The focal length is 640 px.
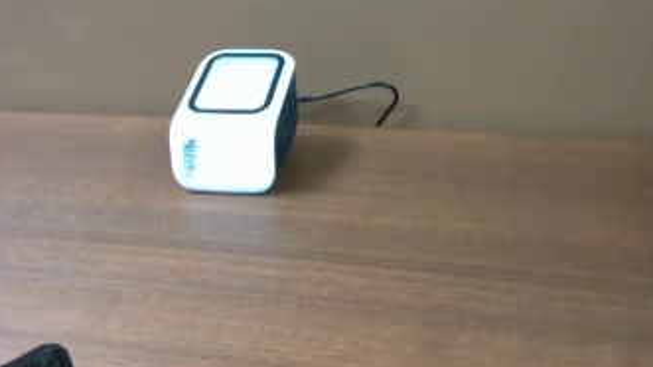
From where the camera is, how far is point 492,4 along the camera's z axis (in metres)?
0.56

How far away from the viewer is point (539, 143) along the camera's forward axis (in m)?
0.59

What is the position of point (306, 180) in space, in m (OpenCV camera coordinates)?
(-0.015, -0.003, 0.555)

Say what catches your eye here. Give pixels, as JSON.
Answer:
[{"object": "thin cable", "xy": [395, 95]}]

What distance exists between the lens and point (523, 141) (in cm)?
59.2

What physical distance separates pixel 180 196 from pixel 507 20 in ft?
1.07

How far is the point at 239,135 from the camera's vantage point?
51.5 cm

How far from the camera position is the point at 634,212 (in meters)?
0.47

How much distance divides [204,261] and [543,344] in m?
0.23

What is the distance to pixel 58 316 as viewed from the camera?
1.376 ft

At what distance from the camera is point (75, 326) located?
0.41 meters

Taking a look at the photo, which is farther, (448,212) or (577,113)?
(577,113)

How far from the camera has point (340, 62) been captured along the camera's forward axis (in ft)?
2.06

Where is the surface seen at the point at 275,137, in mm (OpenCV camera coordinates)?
(-40, -38, 518)

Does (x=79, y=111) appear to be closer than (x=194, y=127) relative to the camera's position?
No

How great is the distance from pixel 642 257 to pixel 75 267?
15.34 inches

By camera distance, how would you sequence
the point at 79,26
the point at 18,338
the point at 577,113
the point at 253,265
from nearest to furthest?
the point at 18,338
the point at 253,265
the point at 577,113
the point at 79,26

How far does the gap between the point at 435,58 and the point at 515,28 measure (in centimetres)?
8.0
